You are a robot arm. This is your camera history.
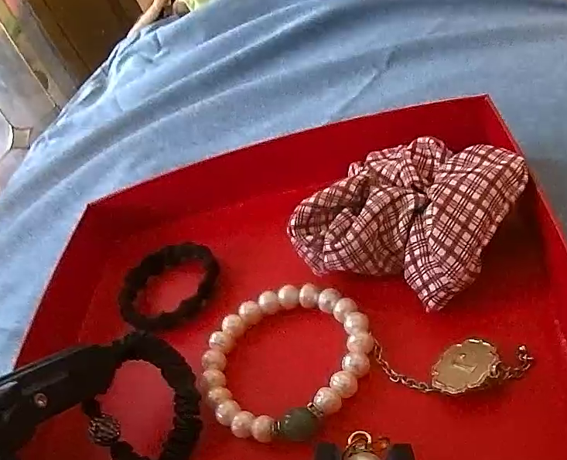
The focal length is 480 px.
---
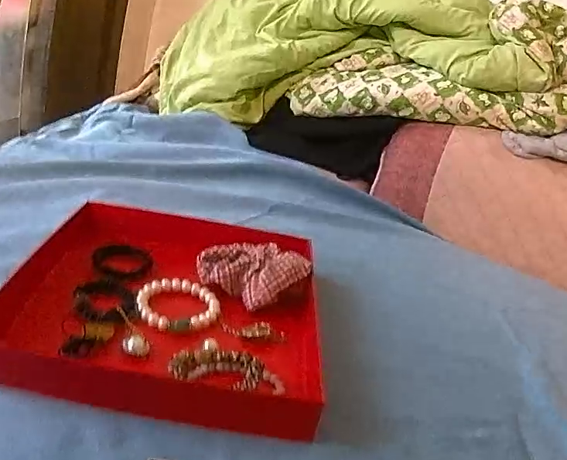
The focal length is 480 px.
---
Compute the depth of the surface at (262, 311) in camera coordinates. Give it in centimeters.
39.6
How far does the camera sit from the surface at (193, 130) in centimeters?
80.7
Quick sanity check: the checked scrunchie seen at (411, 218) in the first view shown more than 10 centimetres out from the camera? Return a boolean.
true
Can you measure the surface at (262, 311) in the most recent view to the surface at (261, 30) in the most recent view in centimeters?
61.6
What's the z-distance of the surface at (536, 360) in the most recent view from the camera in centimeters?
40.3
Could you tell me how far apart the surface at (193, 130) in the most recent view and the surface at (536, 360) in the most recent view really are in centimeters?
64.4
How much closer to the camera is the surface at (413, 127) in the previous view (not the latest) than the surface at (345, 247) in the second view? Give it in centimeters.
33.7
